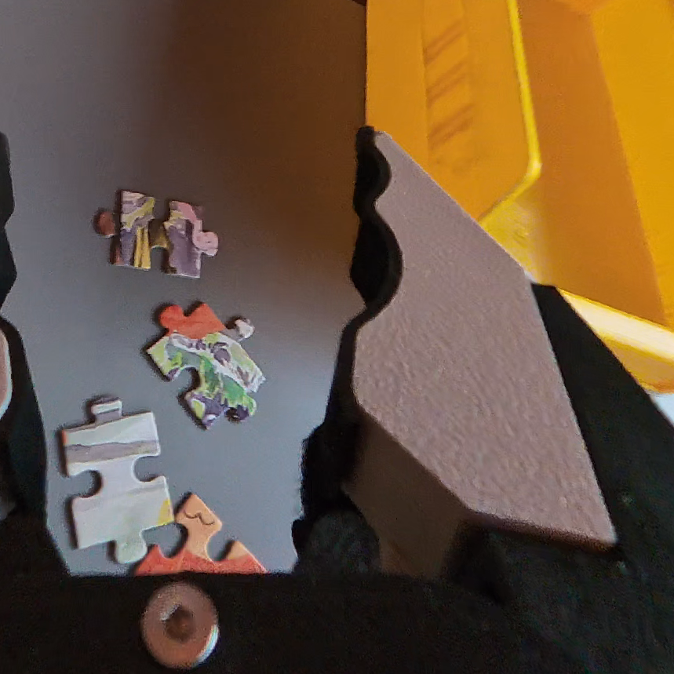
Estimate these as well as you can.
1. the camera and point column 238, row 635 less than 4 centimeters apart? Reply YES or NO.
NO.
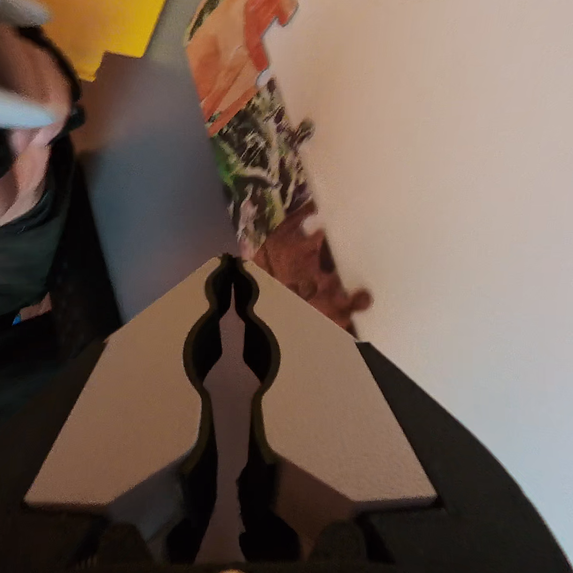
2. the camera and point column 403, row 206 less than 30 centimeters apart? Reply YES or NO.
YES.
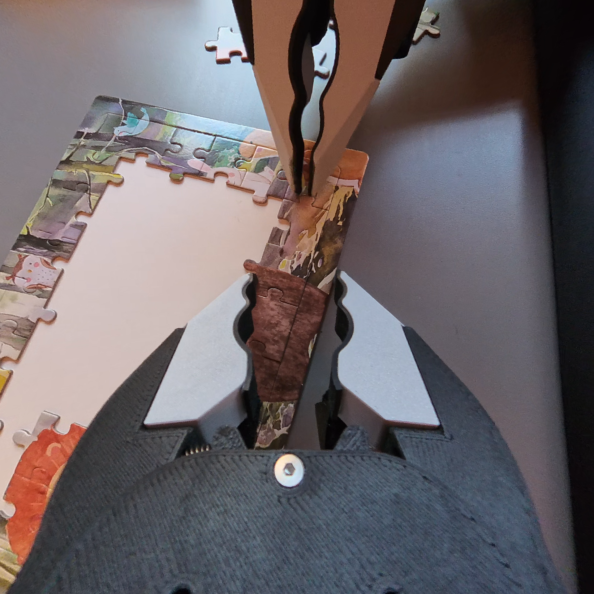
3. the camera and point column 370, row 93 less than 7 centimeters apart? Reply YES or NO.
NO.
